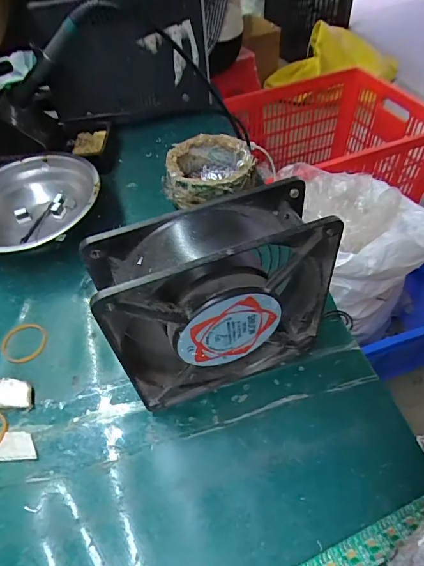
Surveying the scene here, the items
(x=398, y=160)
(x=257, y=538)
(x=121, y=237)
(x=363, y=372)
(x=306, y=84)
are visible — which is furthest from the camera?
(x=306, y=84)

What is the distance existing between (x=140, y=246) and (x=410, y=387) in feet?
3.410

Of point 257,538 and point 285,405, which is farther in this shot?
point 285,405

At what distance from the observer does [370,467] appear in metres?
0.209

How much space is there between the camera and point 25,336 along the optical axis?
0.282 m

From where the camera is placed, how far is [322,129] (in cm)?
149.6

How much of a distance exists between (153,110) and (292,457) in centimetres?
40.9

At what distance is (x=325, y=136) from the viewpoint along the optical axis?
154.7cm

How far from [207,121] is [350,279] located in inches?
15.26

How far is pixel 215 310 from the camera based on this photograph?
18.2cm

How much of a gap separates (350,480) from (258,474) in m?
0.051

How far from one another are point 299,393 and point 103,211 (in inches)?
9.95

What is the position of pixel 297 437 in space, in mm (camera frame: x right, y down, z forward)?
(52, 93, 222)

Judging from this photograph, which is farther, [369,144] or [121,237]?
[369,144]

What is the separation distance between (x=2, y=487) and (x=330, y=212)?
777 millimetres

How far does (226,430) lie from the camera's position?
228 mm

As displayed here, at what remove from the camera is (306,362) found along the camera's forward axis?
25.2cm

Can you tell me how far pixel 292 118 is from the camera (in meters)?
1.406

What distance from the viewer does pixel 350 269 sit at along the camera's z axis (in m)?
0.660

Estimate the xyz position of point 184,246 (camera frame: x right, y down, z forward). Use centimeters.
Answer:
(-1.3, -1.7, 17.0)

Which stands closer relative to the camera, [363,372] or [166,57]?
[363,372]

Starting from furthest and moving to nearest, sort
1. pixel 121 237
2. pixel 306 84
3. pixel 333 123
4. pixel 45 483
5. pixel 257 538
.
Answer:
pixel 333 123, pixel 306 84, pixel 45 483, pixel 257 538, pixel 121 237

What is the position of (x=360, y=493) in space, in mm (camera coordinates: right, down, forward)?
(82, 116, 203)
